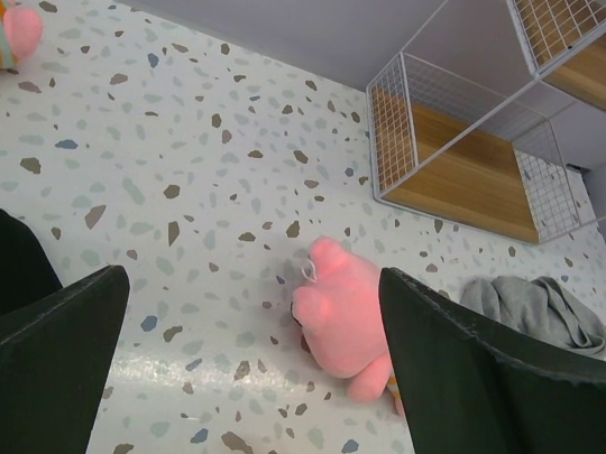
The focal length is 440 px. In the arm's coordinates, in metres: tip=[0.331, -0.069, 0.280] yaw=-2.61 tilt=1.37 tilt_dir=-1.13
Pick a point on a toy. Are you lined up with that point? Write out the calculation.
Toy: at (334, 308)
Going straight down, the gripper lands at: (133, 380)
Error right in the image: about 0.151 m
Error up in the image: about 0.058 m
Image right, in the arm's axes = (cos(yaw), sin(yaw)) = (cos(-2.61), sin(-2.61)) = (-0.862, -0.507)
Image up, in the arm's axes = (-sin(yaw), cos(yaw)) = (0.507, -0.862)
Move = error right * image right + error up * image up = 0.151 * (-0.862, -0.507) + 0.058 * (0.507, -0.862) = (-0.101, -0.127) m
Target = tip + move = (0.331, -0.069) + (-0.101, -0.127) = (0.230, -0.196) m
Length of the move = sqrt((-0.101)^2 + (-0.127)^2) = 0.162 m
Lined up (within 0.02 m)? 0.162 >= 0.02, so no
